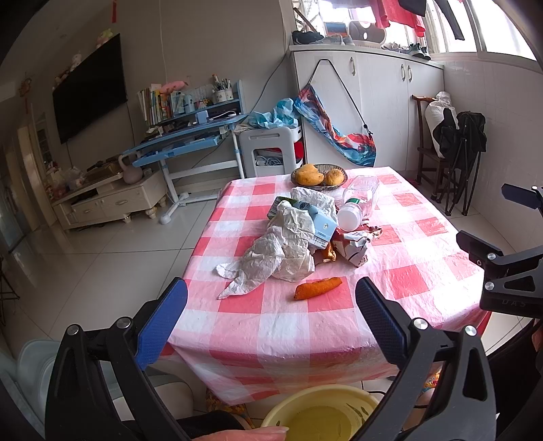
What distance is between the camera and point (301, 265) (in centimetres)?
26.4

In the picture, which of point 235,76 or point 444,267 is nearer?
point 444,267

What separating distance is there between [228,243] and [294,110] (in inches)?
42.13

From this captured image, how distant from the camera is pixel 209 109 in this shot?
1.290 m

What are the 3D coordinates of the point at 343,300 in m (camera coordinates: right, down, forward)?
(0.091, 0.099, 0.235)

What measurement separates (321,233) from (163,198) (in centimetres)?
161.4

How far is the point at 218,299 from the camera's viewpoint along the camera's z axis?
26.1cm

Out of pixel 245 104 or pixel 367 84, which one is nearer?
pixel 367 84

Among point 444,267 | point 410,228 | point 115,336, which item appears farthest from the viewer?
point 410,228

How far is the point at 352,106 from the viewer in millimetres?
1112

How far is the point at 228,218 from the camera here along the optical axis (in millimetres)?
439

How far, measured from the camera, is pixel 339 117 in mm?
1158

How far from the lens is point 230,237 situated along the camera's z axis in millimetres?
381

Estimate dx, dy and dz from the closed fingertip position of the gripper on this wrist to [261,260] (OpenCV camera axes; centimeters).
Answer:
(-1.2, 1.8, 14.4)

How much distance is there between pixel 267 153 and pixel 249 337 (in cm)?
122.4

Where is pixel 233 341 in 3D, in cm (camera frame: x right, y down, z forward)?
(-4.1, 13.7, 20.5)

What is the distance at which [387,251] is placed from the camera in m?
0.288

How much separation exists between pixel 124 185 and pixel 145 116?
1.825 ft

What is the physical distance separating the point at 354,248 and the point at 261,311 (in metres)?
0.150

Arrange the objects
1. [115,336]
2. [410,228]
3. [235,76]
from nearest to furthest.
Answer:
[115,336], [410,228], [235,76]

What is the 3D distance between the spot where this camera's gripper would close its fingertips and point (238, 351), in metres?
0.132

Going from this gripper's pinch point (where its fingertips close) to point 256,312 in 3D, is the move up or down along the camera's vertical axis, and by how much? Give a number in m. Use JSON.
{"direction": "down", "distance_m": 0.078}

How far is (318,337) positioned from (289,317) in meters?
0.044

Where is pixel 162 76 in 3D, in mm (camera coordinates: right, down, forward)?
(-834, -1114, 1181)

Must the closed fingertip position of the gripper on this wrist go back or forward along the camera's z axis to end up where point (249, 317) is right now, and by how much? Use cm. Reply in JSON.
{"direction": "forward", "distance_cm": 10.3}

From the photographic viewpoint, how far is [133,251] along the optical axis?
44.53 inches

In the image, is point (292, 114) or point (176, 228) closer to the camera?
point (292, 114)
